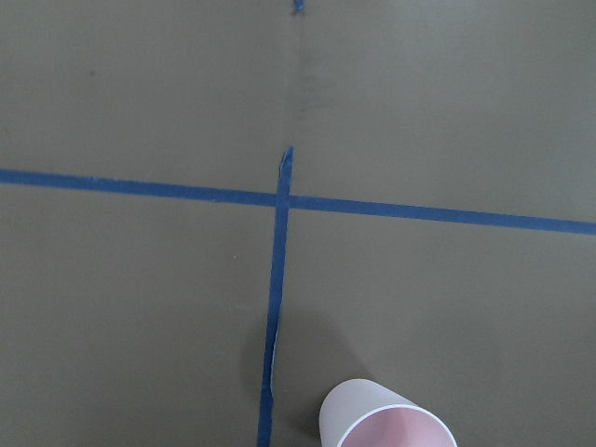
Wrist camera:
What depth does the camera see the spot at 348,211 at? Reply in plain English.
The distance from the camera to the spot at 348,211 is 0.337 m.
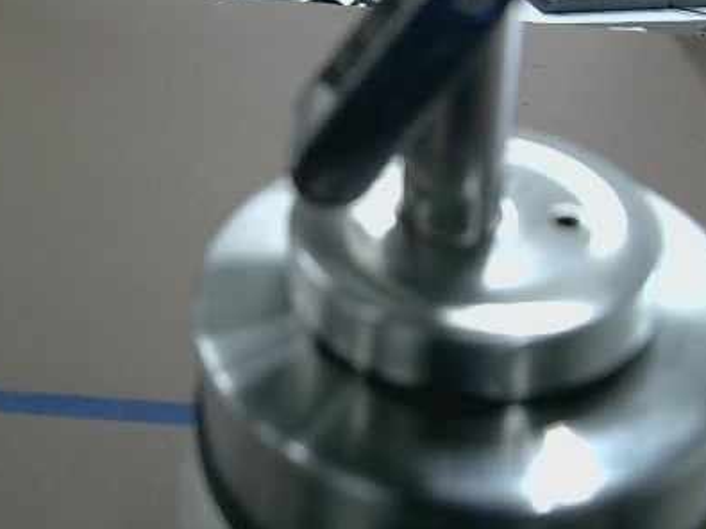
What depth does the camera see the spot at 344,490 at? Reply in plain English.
The distance from the camera to the spot at 344,490 is 0.118 m.
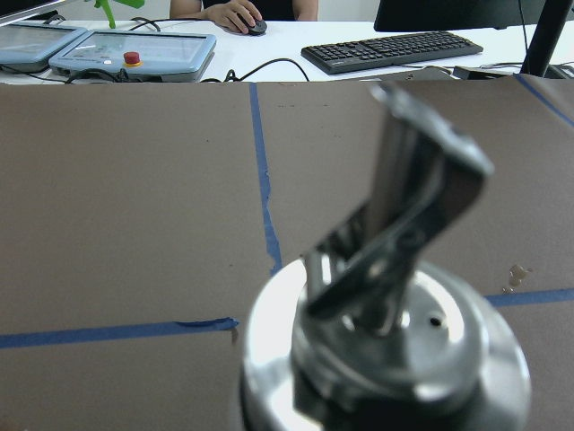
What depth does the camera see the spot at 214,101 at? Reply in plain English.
The distance from the camera to the spot at 214,101 is 0.531 m.
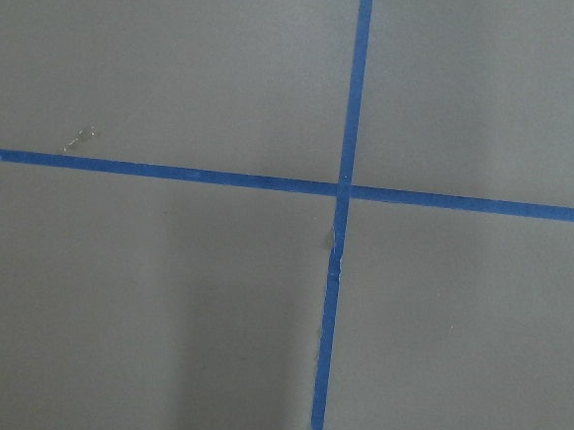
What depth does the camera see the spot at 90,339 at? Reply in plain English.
The distance from the camera to the spot at 90,339 is 0.371 m.
